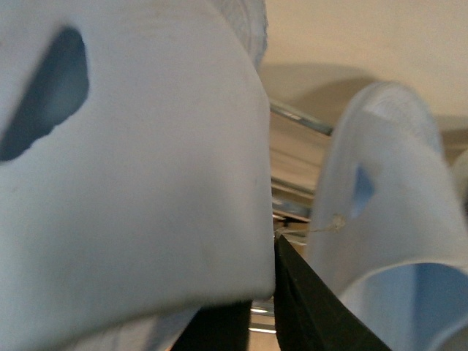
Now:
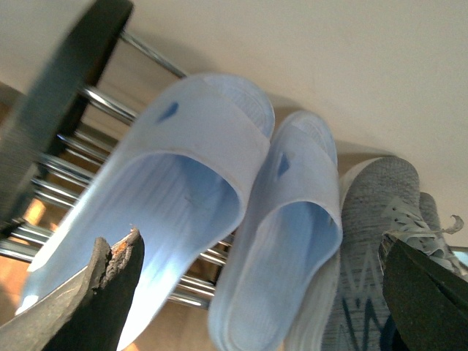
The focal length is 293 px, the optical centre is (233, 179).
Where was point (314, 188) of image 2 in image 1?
[433, 230]
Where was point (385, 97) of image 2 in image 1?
out of view
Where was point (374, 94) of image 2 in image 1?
out of view
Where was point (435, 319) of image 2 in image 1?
on the gripper
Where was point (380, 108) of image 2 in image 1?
out of view
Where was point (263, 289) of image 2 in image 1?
out of view
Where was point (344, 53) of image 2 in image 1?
out of view
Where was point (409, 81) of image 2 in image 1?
out of view
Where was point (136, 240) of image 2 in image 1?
on the gripper
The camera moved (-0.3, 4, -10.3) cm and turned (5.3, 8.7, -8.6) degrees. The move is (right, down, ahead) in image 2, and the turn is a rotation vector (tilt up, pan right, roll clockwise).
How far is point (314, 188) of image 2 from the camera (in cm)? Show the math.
In image 1: (433, 230)
Lens distortion: small
With the camera's turn undone = (433, 230) rotated by (-5.3, -8.7, 8.6) degrees = (367, 278)
Disparity in y = 278 − 188 = 90 px
Pixels from centre = 278 − 179 = 99 px
Depth = (focal length × move down − pixels from centre × move ahead) ÷ disparity = (293 × 4 − 99 × (-10.3)) ÷ 90 = (1172 − (-1019.7)) ÷ 90 = 2191.7 ÷ 90 = 24.4 cm
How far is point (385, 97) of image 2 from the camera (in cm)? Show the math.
In image 1: out of view, so can't triangulate
Estimated depth ≈ 27.2 cm
